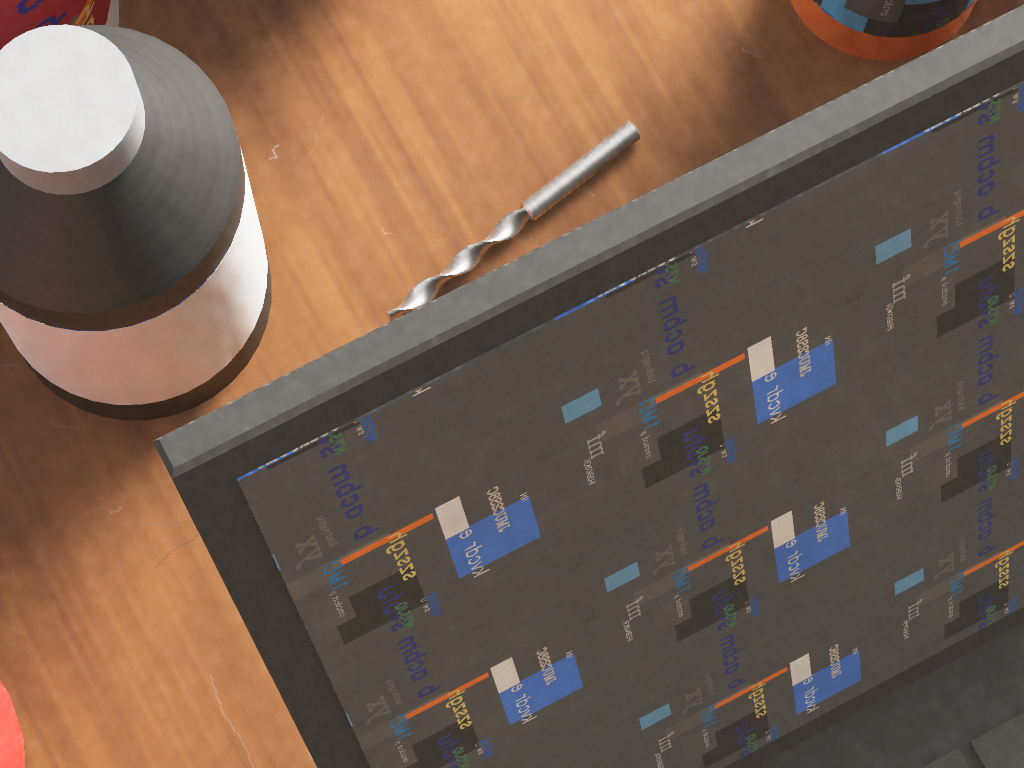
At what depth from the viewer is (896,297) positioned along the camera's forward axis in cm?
46.5

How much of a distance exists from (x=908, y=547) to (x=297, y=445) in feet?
0.562

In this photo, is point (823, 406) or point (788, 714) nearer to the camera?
point (823, 406)

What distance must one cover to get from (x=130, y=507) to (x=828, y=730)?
16.8 cm

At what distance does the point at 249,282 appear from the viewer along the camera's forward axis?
1.916 ft

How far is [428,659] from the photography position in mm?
483

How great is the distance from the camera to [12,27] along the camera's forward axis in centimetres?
58.1

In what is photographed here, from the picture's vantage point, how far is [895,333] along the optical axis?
47.4cm

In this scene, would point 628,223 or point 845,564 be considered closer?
point 628,223

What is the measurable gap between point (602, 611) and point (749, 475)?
3.9 centimetres

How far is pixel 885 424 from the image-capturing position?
0.497 m

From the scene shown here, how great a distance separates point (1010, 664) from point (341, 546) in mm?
211

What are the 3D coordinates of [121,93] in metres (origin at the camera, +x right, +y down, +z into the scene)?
(-0.074, -0.055, 0.503)

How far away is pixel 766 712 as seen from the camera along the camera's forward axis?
1.863ft

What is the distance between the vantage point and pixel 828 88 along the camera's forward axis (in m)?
0.642

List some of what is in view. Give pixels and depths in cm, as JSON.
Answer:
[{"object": "bottle", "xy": [125, 223], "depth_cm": 52.1}]

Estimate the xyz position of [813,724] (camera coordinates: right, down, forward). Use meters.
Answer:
(0.067, 0.075, 0.585)

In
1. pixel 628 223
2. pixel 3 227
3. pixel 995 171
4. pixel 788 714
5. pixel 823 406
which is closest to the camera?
pixel 628 223
